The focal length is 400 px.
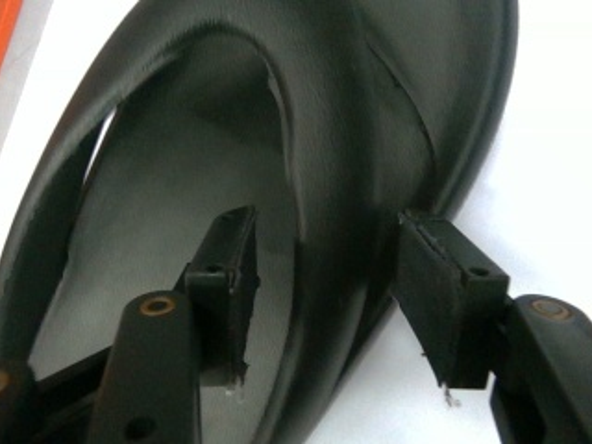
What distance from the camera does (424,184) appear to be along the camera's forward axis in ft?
0.374

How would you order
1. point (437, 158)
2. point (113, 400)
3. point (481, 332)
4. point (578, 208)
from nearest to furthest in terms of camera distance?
point (113, 400) < point (481, 332) < point (437, 158) < point (578, 208)

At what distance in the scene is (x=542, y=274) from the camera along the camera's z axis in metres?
0.145

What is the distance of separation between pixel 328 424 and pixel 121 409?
0.121 m

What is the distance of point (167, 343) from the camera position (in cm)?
6.0

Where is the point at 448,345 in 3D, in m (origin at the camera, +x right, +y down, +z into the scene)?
(0.028, 0.023, 0.074)

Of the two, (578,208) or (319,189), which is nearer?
(319,189)

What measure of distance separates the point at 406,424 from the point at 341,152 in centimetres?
11.8

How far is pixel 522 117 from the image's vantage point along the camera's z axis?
5.61 inches

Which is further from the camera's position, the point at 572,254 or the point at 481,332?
the point at 572,254

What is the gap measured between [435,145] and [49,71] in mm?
142

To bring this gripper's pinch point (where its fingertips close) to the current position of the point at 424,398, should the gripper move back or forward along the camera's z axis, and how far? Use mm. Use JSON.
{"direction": "forward", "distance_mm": 37}

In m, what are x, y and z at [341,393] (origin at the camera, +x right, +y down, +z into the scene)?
(0.017, 0.064, 0.151)

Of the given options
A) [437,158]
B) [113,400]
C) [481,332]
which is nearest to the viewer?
[113,400]

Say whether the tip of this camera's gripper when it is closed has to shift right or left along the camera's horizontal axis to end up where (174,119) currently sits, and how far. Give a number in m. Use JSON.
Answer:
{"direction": "left", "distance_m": 0.044}

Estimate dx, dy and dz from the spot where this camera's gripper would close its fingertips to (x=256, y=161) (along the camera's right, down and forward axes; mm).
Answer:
(-19, -25, 13)

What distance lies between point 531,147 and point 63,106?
0.172 meters

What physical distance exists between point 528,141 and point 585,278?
5.3 cm

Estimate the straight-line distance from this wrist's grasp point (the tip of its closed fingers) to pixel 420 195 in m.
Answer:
0.032

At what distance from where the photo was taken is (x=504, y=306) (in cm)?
7.2

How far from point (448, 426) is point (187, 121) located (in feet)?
0.466

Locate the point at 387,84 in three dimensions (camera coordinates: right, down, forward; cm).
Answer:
(2.7, -4.0, 11.7)

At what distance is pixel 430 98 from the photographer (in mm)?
114

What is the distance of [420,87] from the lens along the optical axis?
114mm

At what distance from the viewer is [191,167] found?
0.128 meters

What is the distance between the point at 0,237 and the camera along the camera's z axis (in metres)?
0.154

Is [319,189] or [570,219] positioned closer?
[319,189]
